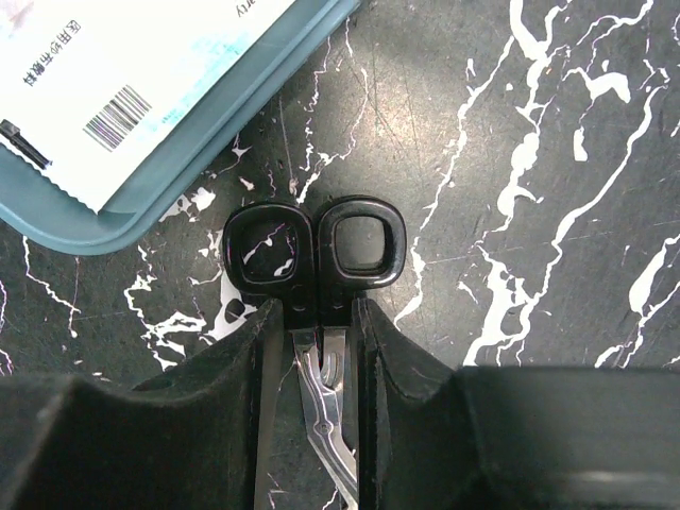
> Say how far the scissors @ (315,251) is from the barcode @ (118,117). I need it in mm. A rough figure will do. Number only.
72
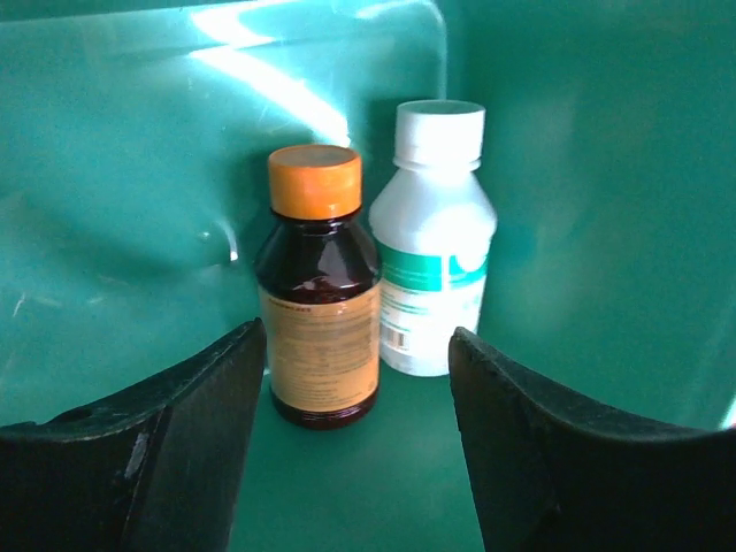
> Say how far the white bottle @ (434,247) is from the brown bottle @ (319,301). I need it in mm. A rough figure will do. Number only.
42
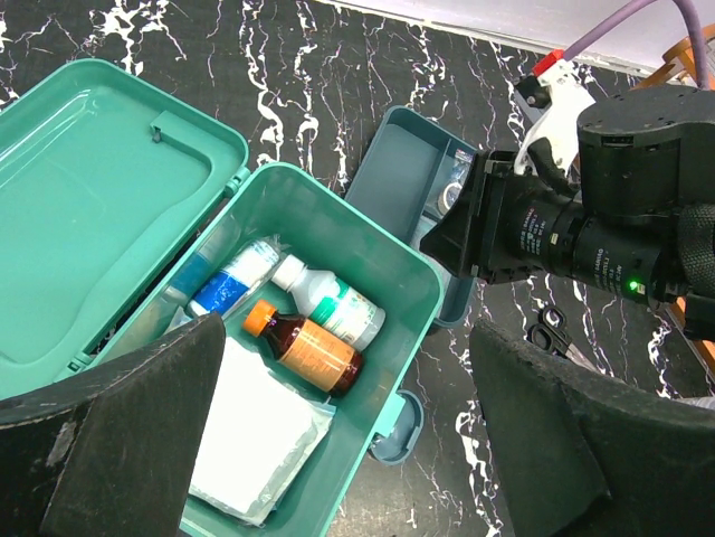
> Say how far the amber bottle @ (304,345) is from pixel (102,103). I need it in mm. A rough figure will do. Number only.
237
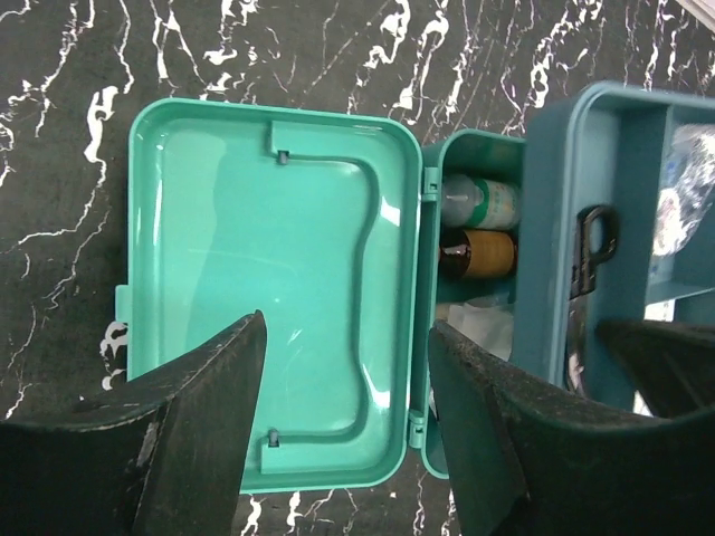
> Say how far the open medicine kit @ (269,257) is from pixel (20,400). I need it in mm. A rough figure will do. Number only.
192
